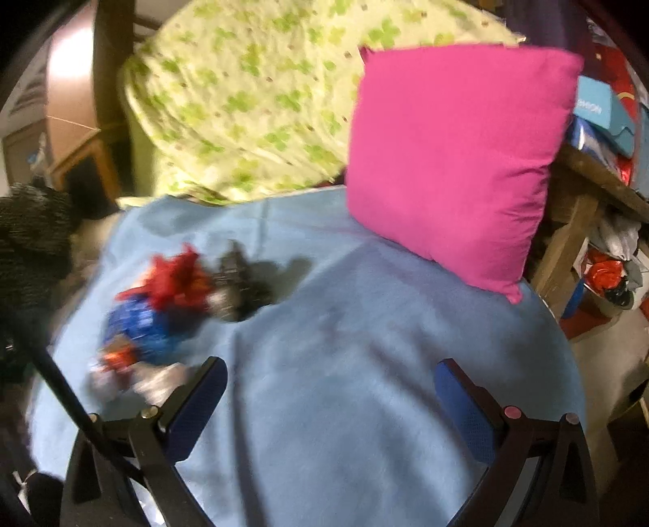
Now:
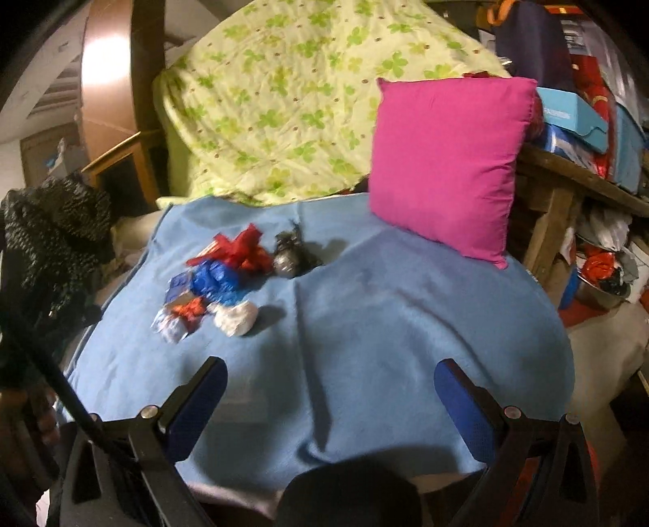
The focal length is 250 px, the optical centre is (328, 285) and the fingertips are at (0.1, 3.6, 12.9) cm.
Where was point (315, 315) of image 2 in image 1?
[257, 387]
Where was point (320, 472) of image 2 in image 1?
out of view
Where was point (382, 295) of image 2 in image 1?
[350, 357]
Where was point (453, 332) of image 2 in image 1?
[446, 421]
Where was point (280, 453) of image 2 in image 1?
out of view
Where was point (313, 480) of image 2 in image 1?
out of view
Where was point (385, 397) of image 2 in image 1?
[341, 516]
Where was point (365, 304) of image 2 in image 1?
[325, 371]
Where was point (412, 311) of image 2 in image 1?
[389, 386]
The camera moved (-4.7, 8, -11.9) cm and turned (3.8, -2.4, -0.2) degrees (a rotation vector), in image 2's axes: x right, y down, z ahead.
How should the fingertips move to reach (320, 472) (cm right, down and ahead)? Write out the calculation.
In image 1: out of view, so can't triangulate
Depth by eye ≈ 18.3 cm
Right of the camera ≈ -0.7 cm
Down from the camera ≈ 17.3 cm
Offset = (right, down, depth) − fingertips = (-0.7, 17.3, 18.3) − (0.1, 3.6, 12.9) = (-0.8, 13.7, 5.4) cm
Is that point where the fingertips would close? no
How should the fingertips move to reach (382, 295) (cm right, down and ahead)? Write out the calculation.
In image 1: (350, 357)
Lens distortion: small
Without the rotation = (350, 357) rotated by (-3.8, 2.4, 0.2) degrees = (361, 376)
Disparity in y = 376 − 295 = 81 px
Pixels from centre = 376 − 285 = 91 px
Depth = (focal length × move down − pixels from centre × move ahead) / disparity = (250 × 8 − 91 × (-11.9)) / 81 = (2000 − (-1082.9)) / 81 = 3082.9 / 81 = 38.1 cm
Right of the camera = (x − centre x) × depth / focal length = (382 − 328) × 38.1 / 250 = 8.2 cm
Down from the camera = (y − centre y) × depth / focal length = (295 − 285) × 38.1 / 250 = 1.5 cm
Offset = (right, down, depth) − fingertips = (8.2, 1.5, 38.1) − (0.1, 3.6, 12.9) = (8.1, -2.1, 25.2) cm
Is that point where the fingertips would close? no
